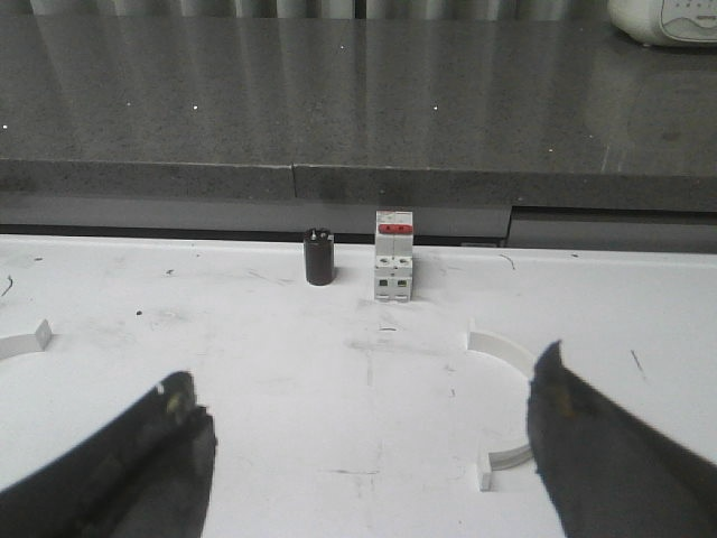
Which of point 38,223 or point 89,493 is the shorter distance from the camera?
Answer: point 89,493
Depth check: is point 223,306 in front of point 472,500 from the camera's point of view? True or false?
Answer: false
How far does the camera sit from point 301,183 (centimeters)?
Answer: 56.9
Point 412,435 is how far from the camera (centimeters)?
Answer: 40.9
